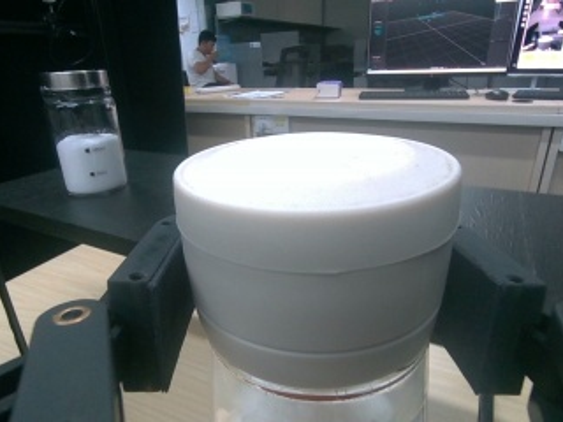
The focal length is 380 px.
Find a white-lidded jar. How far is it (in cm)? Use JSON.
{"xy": [319, 264], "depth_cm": 5.9}
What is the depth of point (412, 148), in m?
0.083
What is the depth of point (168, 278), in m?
0.076
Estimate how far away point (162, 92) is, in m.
1.448
